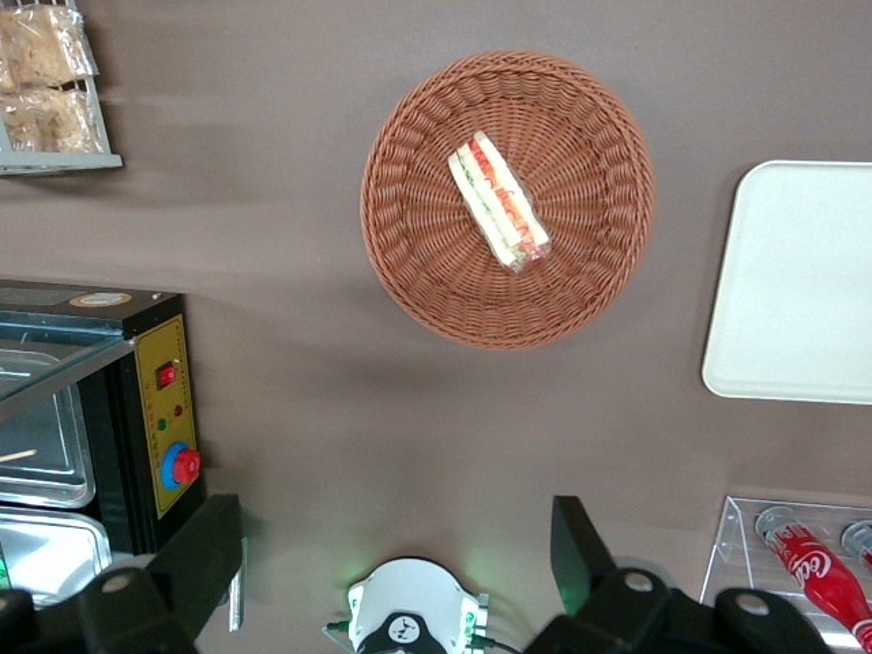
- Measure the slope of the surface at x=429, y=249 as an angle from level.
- 1 degree
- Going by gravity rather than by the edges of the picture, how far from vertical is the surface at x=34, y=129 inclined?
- 76 degrees
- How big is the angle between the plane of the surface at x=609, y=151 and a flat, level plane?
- 62 degrees
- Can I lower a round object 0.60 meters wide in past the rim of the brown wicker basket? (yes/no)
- No
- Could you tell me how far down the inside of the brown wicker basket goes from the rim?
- 0.05 meters
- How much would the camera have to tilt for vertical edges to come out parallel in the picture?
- 72 degrees
